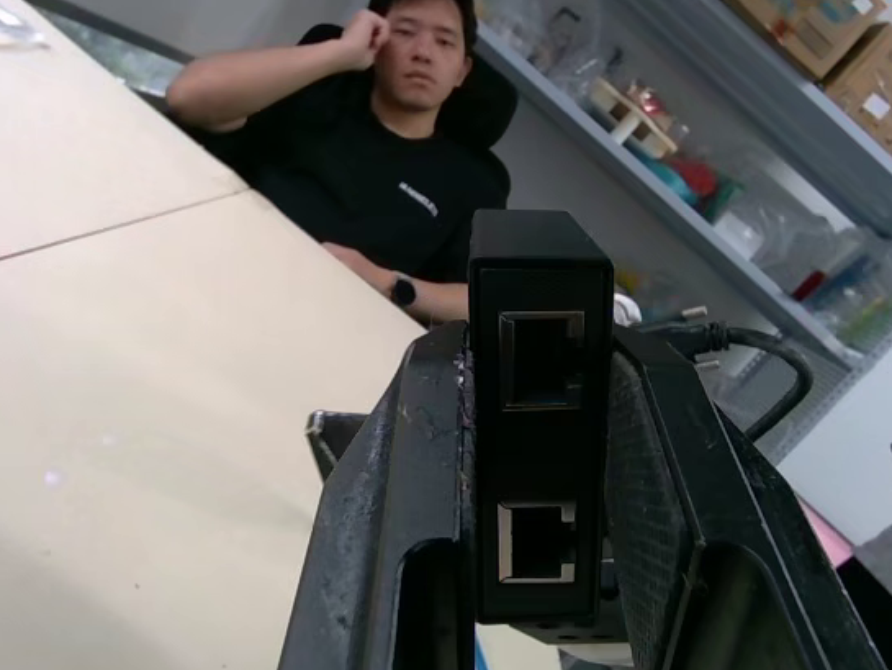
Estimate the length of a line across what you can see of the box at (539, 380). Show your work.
True span ≈ 6.4 cm
Opposite edges: (536, 620), (542, 211)
Span in pixels = √((542 - 536)² + (620 - 211)²) = 409 px
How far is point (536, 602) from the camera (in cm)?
9.5
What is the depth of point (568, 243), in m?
0.092
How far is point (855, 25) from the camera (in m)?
1.407
